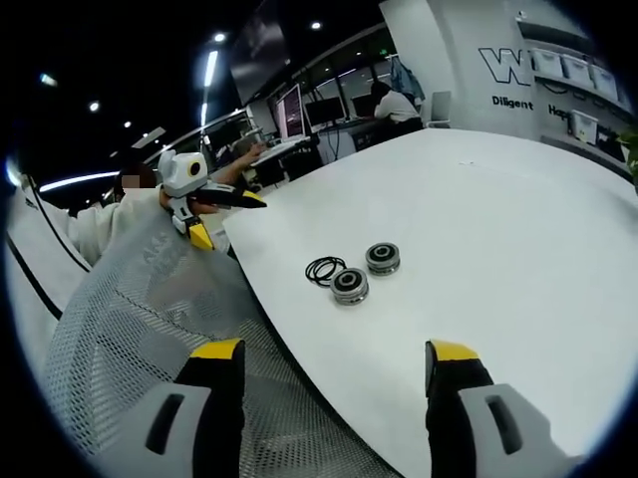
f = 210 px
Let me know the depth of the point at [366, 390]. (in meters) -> Maybe 0.145 m.
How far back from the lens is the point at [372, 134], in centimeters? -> Estimated at 200.9 cm.
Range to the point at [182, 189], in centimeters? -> Its depth is about 27.7 cm.
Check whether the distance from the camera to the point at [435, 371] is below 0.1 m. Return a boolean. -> True
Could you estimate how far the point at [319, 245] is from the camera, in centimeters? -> Somewhere near 34.2 cm.
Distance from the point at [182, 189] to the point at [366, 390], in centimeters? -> Looks like 36.6 cm.
